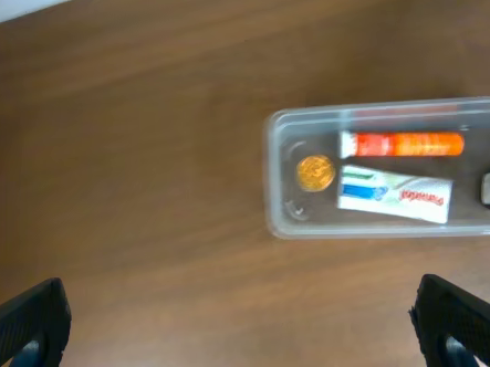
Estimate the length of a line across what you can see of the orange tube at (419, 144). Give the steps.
Actual size ≈ 13.9 cm
Edge pixels: (341, 144), (464, 144)
Size in the image = 464 - 341 = 123 px
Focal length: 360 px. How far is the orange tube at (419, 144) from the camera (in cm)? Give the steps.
Depth = focal length · actual size / size in the image = 360 · 13.9 / 123 = 40.7 cm
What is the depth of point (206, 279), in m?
0.460
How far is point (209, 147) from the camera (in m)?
0.478
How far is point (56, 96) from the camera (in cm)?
51.8
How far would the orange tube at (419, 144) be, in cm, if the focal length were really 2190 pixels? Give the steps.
Depth = focal length · actual size / size in the image = 2190 · 13.9 / 123 = 247.5 cm
